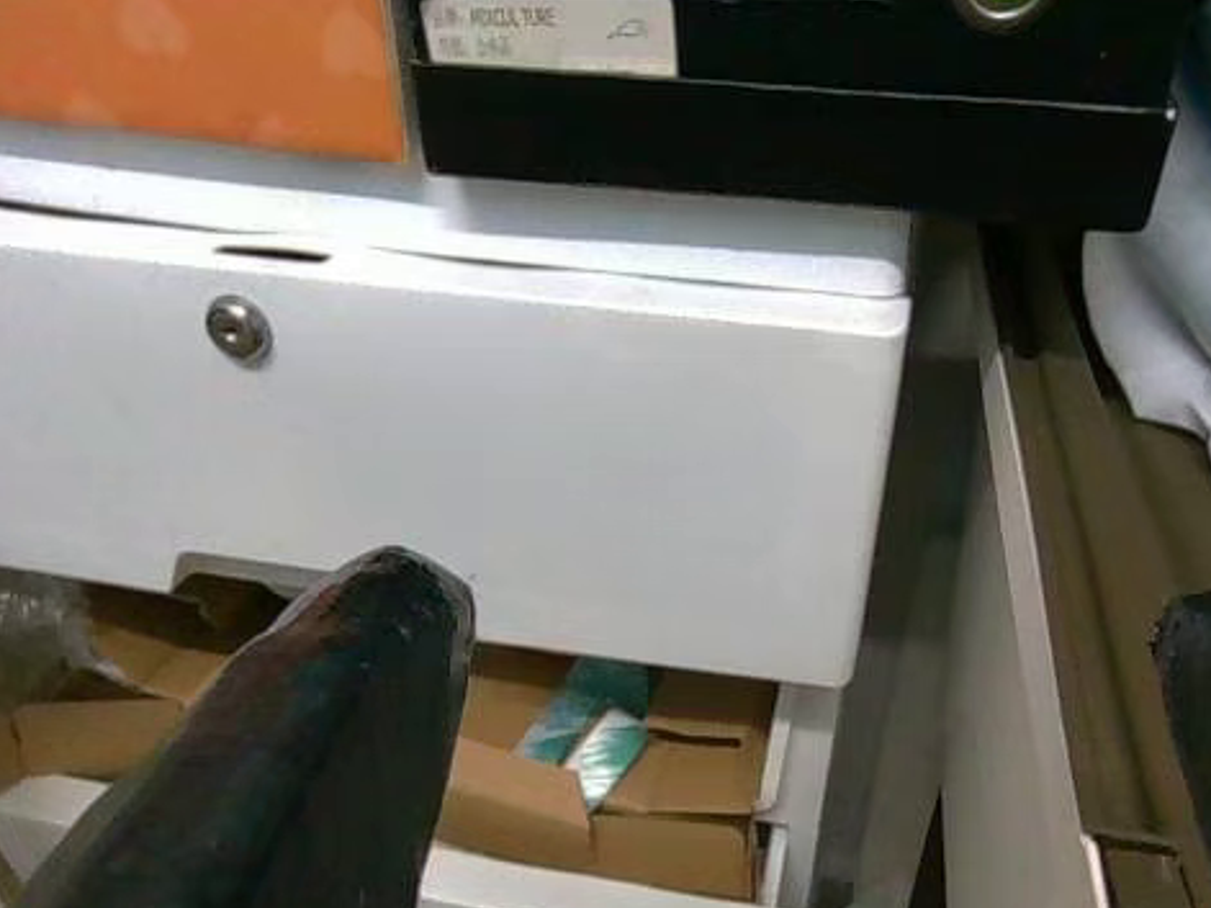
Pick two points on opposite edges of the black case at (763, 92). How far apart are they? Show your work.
Actual span ≈ 19.2 cm
Edges: (415, 92), (1166, 92)
Span in pixels = 1166 − 415 = 751 px
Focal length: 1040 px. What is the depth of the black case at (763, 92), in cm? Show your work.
Distance = focal length × actual span / span in pixels = 1040 × 19.2 / 751 = 26.6 cm
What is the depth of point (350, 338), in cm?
31.5
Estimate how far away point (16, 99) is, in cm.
30.9
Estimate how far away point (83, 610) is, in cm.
47.0
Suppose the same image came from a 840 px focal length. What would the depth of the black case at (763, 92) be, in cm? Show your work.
Distance = focal length × actual span / span in pixels = 840 × 19.2 / 751 = 21.5 cm
